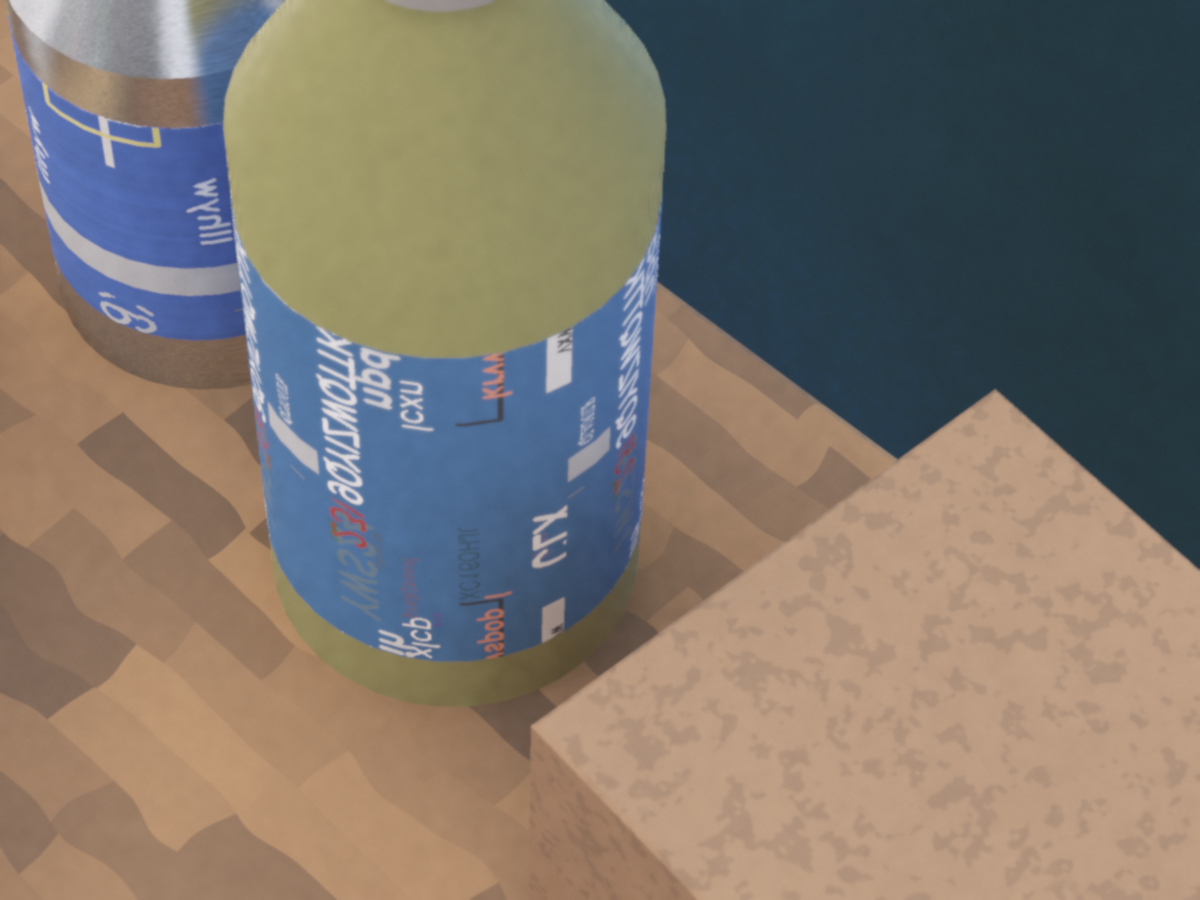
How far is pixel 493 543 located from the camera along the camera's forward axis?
1.626 ft

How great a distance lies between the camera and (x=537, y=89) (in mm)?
433

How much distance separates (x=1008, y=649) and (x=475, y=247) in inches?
3.88

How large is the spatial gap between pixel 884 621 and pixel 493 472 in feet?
0.21

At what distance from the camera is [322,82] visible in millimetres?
435

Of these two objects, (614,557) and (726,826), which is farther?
(614,557)

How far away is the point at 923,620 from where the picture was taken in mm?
462

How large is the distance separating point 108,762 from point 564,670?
79 millimetres

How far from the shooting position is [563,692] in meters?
0.54

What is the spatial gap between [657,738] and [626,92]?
92 mm

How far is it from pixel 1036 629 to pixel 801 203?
722mm

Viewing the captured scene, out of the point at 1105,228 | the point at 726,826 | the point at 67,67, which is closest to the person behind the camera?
the point at 726,826

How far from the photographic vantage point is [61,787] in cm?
52.5

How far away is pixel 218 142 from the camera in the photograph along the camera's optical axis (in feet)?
1.70

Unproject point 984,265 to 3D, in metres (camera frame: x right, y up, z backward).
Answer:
(0.136, 0.065, -1.114)

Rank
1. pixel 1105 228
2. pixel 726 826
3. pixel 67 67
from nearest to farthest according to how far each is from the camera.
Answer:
pixel 726 826 → pixel 67 67 → pixel 1105 228

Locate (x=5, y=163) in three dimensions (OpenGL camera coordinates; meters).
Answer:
(-0.114, 0.055, -0.602)

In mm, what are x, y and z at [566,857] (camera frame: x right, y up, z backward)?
(-5, -61, -471)

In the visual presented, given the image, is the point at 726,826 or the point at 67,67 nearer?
the point at 726,826

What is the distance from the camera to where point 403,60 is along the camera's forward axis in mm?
427

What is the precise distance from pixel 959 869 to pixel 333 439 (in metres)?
0.12

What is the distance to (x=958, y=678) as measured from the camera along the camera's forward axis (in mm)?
457
